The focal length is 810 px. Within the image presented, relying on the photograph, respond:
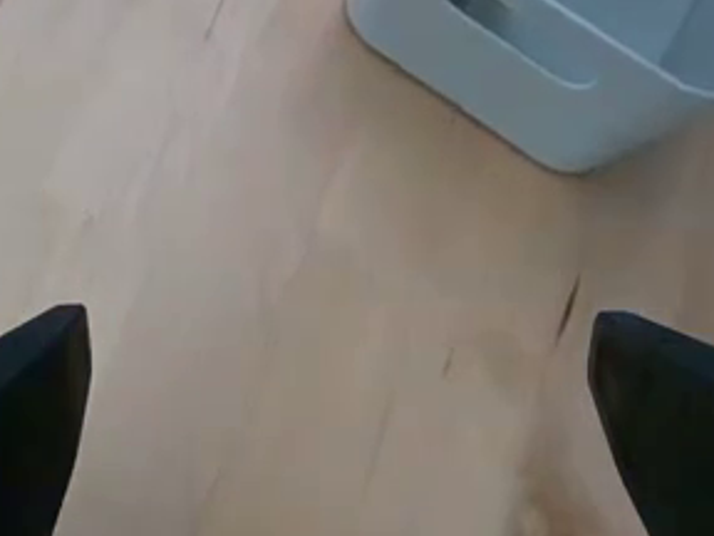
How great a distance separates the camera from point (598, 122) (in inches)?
11.11

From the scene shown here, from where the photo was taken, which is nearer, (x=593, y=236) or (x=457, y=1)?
(x=457, y=1)

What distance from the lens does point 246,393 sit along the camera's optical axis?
0.269 meters

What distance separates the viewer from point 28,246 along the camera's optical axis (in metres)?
0.261

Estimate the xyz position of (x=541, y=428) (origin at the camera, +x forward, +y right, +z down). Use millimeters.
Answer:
(296, 63, 55)

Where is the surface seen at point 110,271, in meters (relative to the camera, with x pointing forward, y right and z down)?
(0.267, -0.084, 0.001)

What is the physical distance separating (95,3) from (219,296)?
0.406 ft

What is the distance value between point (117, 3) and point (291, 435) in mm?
173

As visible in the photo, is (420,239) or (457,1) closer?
(457,1)

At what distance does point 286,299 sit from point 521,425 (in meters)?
0.093

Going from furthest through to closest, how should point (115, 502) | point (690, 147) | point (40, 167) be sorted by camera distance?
point (690, 147) → point (40, 167) → point (115, 502)

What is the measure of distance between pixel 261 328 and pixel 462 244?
8.3cm

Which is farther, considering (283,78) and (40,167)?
(283,78)

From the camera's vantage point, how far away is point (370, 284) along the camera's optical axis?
0.960 feet

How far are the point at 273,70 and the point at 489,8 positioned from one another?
0.087 metres

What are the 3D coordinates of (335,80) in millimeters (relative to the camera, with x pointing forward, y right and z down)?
(312, -9, -73)

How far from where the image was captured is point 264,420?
0.881 ft

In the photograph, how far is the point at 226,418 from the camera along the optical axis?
265 millimetres

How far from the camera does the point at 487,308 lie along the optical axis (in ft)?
0.993

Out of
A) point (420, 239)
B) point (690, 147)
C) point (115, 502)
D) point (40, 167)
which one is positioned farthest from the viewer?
point (690, 147)

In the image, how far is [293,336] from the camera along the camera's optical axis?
0.279 m

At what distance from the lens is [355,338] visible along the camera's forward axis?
28.5 cm

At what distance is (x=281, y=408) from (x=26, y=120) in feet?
0.445
